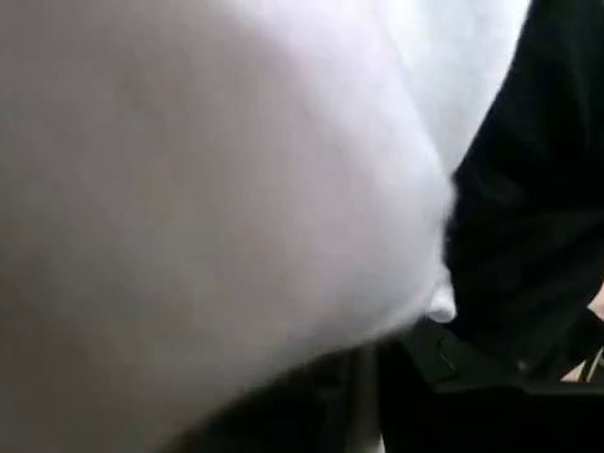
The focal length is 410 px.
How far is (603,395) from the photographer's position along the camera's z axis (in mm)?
34

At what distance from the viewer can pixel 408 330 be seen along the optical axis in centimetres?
7.5

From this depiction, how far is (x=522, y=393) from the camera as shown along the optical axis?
0.116 ft

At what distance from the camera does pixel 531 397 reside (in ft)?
0.112

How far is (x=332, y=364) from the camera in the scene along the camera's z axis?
0.210 ft
